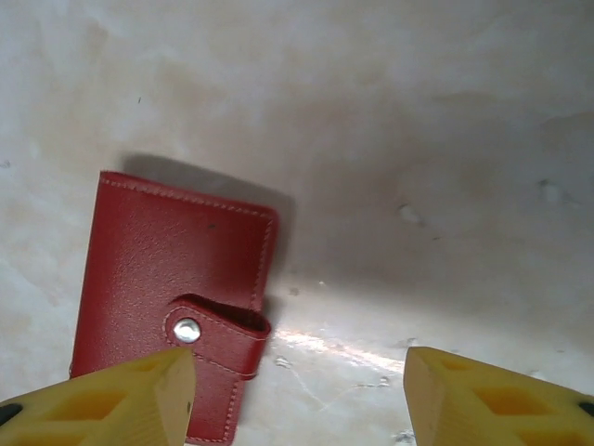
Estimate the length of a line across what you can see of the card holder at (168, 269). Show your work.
Real span ≈ 7.8 cm
Edges: (80, 296), (270, 326)
Apparent span = √((270 − 80)² + (326 − 296)²) = 192 px
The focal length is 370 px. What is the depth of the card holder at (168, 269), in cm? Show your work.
Distance from the camera = focal length × real span ÷ apparent span = 370 × 7.8 ÷ 192 = 15.0 cm
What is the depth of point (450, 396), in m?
0.067
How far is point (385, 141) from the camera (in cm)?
13.9
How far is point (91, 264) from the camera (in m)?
0.145
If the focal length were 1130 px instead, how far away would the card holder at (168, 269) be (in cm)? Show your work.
Distance from the camera = focal length × real span ÷ apparent span = 1130 × 7.8 ÷ 192 = 45.9 cm
